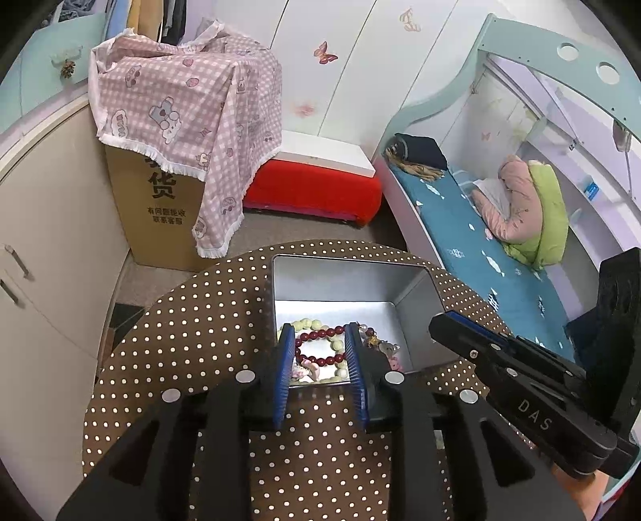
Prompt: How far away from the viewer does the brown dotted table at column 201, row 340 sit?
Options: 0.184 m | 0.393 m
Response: 0.184 m

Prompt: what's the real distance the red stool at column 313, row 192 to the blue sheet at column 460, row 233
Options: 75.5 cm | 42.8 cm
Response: 75.5 cm

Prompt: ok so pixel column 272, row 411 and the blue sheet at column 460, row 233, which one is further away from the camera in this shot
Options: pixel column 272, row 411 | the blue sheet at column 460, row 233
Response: the blue sheet at column 460, row 233

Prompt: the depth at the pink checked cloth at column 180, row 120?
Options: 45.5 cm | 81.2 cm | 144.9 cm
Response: 45.5 cm

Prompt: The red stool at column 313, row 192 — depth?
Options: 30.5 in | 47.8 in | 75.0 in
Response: 47.8 in

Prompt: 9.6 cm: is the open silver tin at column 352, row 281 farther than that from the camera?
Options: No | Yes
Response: Yes

